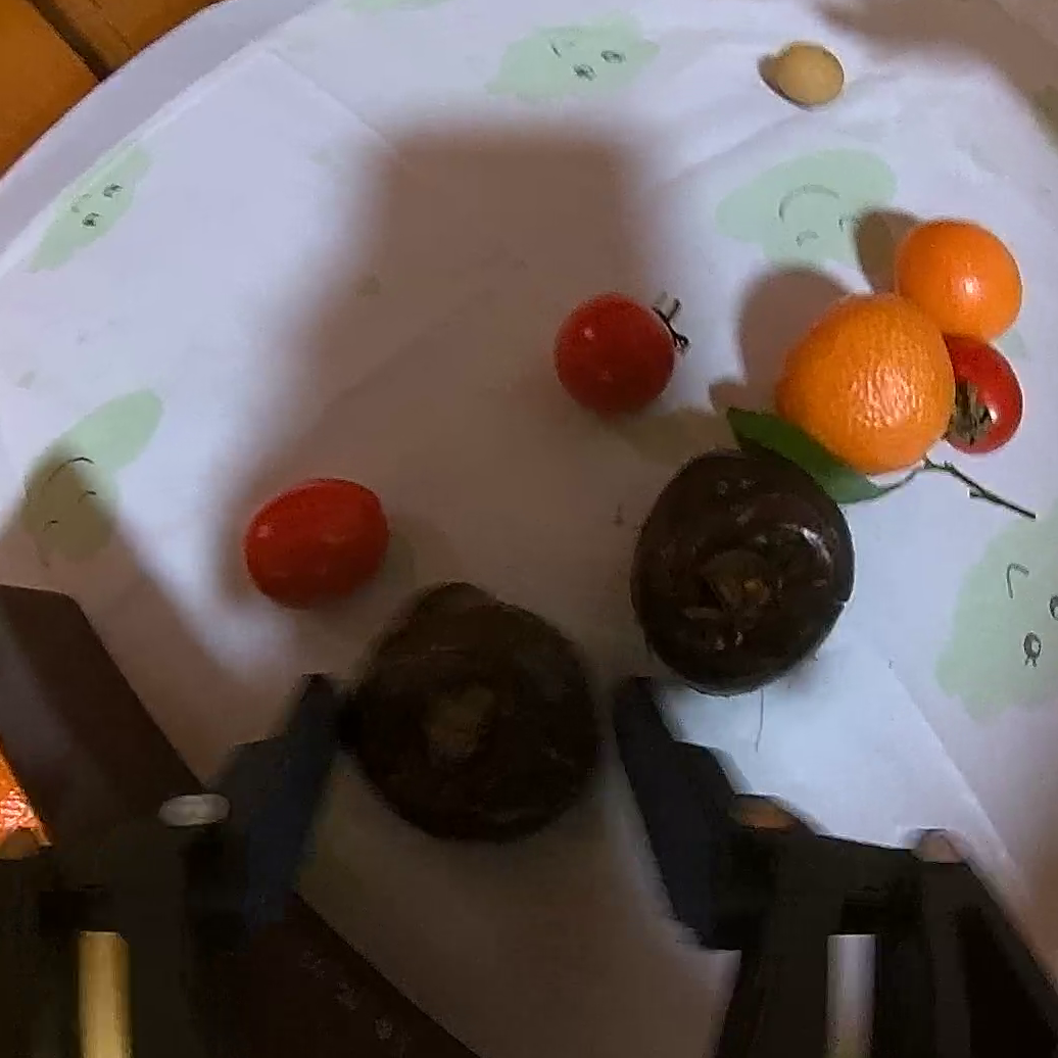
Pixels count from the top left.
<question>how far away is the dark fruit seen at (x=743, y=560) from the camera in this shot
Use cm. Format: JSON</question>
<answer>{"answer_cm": 10.1}</answer>
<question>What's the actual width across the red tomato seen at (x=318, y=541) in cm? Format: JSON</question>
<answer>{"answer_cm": 3.1}</answer>
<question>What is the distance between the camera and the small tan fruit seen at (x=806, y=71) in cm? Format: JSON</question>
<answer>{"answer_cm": 14.0}</answer>
